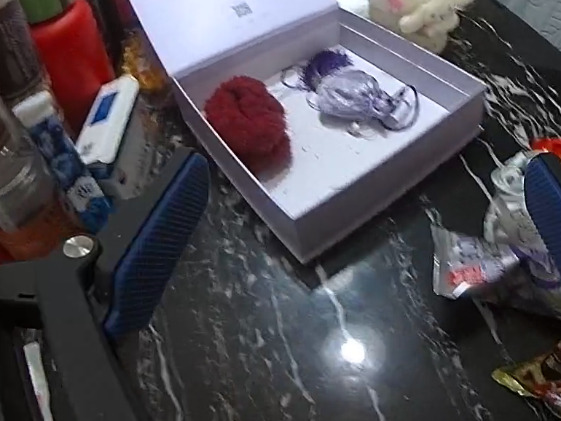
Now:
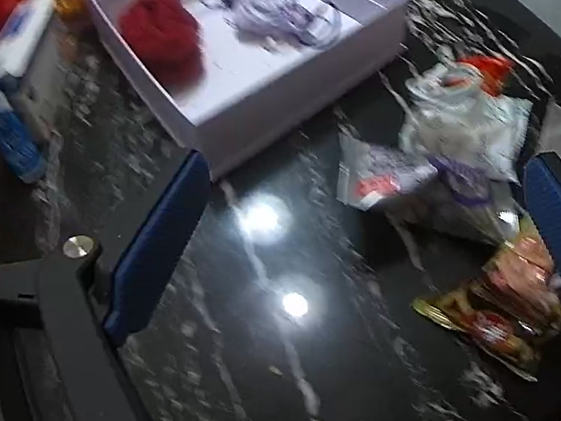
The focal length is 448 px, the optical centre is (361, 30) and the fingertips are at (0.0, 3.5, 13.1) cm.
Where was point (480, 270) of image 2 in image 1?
[555, 346]
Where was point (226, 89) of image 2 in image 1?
[315, 175]
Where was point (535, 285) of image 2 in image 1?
out of view
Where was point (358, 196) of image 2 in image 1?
[450, 287]
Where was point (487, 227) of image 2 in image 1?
out of view
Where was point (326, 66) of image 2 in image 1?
[410, 153]
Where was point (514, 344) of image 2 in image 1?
out of view
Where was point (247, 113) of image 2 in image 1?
[337, 200]
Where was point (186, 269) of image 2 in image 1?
[281, 345]
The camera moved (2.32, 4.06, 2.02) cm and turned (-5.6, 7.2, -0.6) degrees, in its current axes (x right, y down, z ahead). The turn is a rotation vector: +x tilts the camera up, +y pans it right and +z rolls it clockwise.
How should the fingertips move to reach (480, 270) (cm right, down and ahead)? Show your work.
In image 1: (555, 346)
Lens distortion: too large to triangulate
Estimated depth ≈ 25.2 cm
Right of the camera ≈ 7.6 cm
Down from the camera ≈ 15.5 cm
From the fingertips = (right, down, depth) - fingertips = (7.6, 15.5, 25.2) - (0.0, 3.5, 13.1) = (7.6, 12.0, 12.1) cm
Between the fingers? no
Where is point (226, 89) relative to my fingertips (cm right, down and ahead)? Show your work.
In image 1: (315, 175)
Lens distortion: too large to triangulate
Estimated depth ≈ 37.0 cm
Right of the camera ≈ -11.6 cm
Down from the camera ≈ 5.1 cm
From the fingertips = (right, down, depth) - fingertips = (-11.6, 5.1, 37.0) - (0.0, 3.5, 13.1) = (-11.6, 1.6, 23.9) cm
Between the fingers? no
